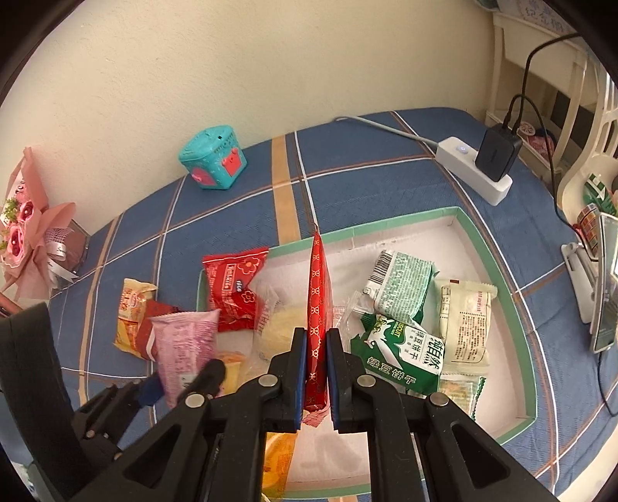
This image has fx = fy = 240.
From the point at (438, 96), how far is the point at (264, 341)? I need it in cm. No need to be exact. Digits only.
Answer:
54
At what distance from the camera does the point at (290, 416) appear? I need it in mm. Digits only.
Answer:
64
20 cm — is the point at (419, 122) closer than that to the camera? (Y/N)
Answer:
N
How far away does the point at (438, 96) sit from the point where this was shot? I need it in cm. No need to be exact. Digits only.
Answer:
34
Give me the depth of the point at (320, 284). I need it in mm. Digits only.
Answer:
127
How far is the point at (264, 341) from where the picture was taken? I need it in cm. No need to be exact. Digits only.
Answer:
19
